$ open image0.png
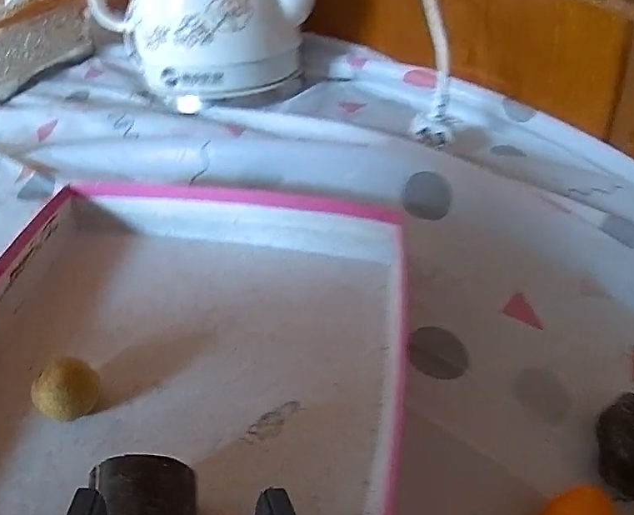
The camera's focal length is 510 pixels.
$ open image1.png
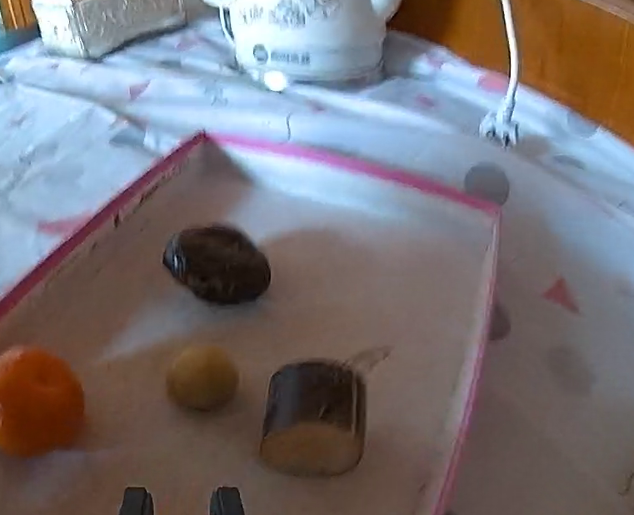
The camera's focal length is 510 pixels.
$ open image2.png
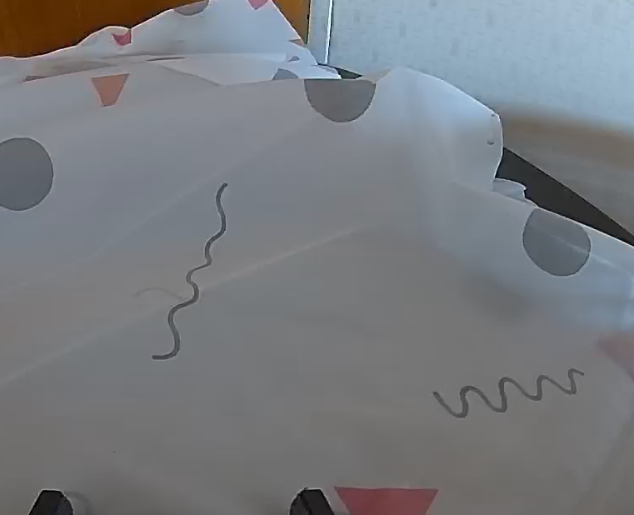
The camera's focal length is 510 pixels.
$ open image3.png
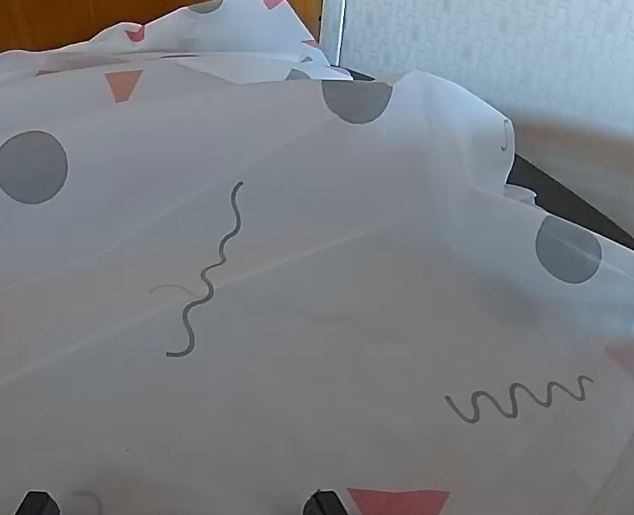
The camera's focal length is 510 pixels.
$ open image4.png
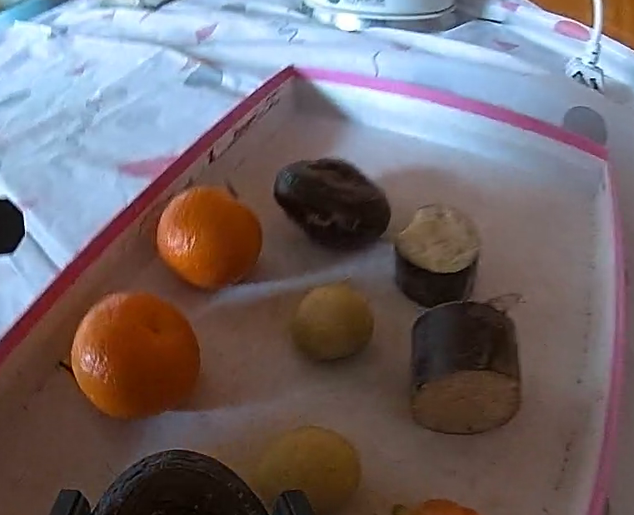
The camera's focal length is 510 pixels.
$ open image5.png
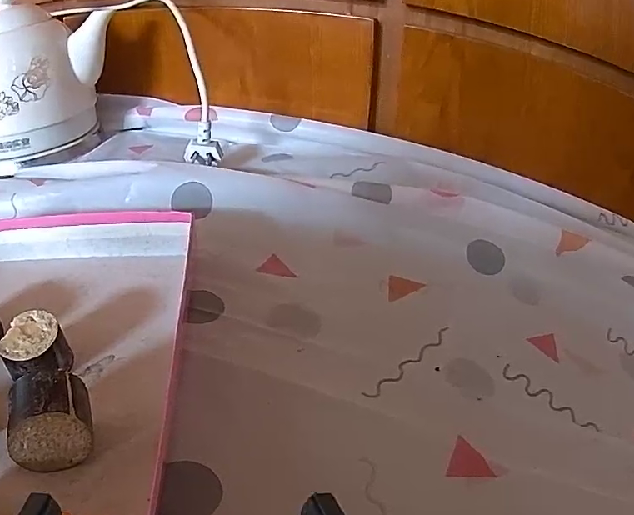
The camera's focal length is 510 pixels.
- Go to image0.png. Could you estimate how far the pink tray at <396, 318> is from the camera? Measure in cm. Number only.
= 22.1
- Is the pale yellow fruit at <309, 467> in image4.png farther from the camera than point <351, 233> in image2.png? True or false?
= false
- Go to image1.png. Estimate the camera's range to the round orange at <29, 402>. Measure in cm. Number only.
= 14.7
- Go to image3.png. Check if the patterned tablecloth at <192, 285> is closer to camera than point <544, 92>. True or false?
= true
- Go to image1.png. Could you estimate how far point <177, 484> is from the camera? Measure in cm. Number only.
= 16.2
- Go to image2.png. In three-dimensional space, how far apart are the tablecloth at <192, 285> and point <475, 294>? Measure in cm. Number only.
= 11.3
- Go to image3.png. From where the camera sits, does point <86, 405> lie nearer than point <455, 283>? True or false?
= true
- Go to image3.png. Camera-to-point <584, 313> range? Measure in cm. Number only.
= 20.2
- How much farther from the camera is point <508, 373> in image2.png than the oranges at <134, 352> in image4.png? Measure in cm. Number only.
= 3.4
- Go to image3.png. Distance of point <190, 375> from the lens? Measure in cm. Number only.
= 14.4
